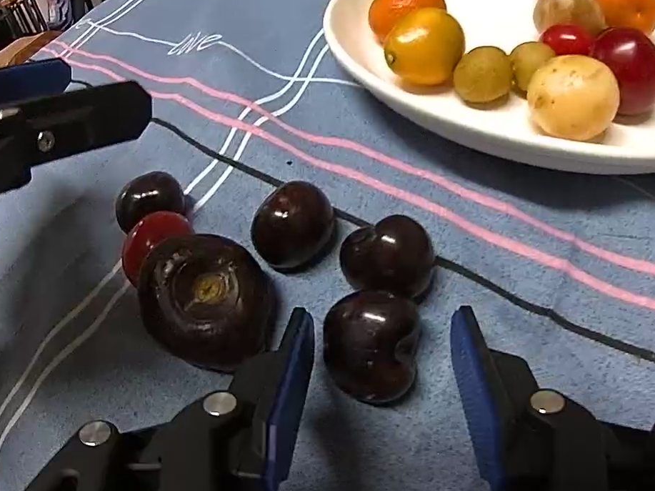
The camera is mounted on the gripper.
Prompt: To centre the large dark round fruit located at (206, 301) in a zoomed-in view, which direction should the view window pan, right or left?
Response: left

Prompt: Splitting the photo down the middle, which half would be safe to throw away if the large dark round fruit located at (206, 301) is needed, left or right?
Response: right

